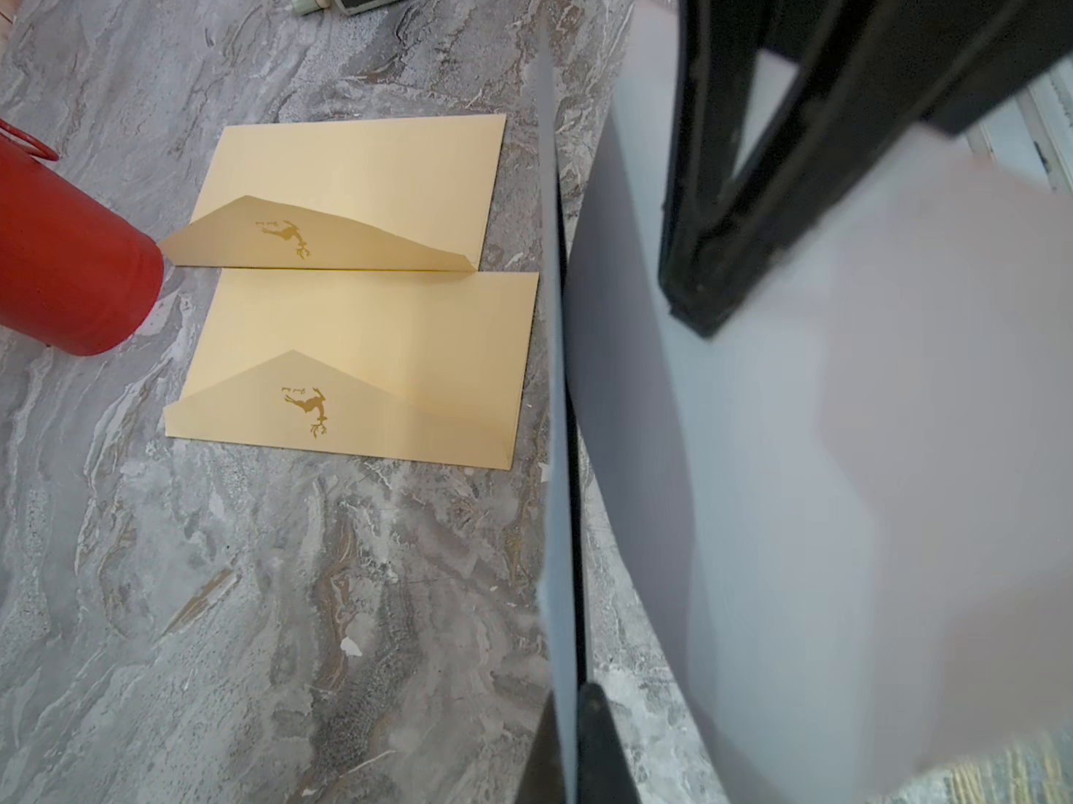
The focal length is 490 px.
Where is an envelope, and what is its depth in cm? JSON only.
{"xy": [355, 362], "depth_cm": 28.7}
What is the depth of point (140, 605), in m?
0.27
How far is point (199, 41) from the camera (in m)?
0.39
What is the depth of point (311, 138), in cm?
34.1
